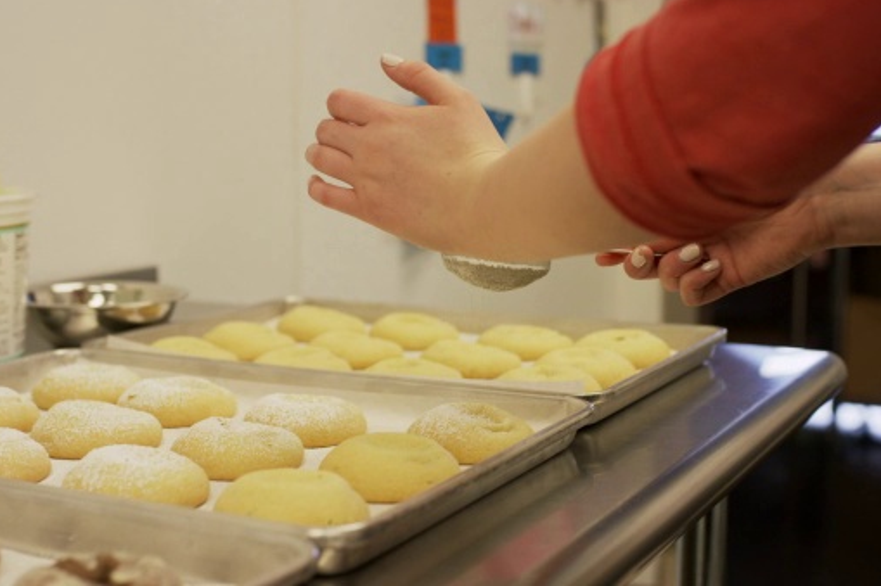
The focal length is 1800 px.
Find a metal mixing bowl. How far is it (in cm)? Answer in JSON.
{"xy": [99, 308], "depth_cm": 165.0}
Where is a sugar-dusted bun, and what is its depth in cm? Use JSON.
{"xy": [295, 498], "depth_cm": 113.1}
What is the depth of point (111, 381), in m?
1.46
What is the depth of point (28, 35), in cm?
179.7
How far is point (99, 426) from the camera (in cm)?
132.7
